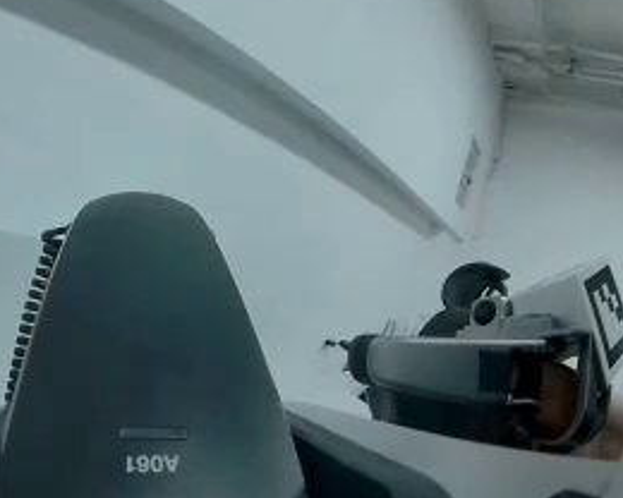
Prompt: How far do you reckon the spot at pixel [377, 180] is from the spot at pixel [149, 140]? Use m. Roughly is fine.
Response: Approx. 1.4 m.

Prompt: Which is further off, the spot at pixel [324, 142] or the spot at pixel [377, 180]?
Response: The spot at pixel [377, 180].

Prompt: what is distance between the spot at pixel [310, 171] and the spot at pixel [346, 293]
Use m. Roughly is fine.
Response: Approx. 0.9 m.

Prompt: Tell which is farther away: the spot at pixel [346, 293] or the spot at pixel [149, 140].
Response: The spot at pixel [346, 293].

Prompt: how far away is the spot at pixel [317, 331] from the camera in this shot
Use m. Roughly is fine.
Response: Approx. 2.1 m.

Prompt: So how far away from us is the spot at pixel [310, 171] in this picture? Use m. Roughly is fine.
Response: Approx. 1.6 m.

